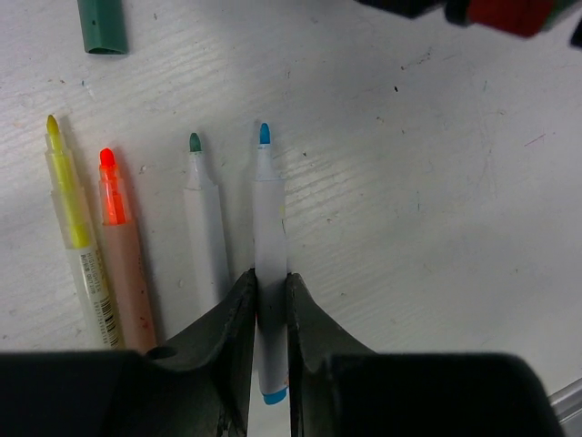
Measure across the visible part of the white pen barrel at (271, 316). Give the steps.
Actual size ≈ 8.8 cm
Edge pixels: (268, 180), (274, 393)
Size in pixels = √((274 − 268)² + (393 − 180)²) = 213 px
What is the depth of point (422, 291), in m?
0.173
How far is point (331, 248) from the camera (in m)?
0.156
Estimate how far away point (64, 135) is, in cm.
12.2
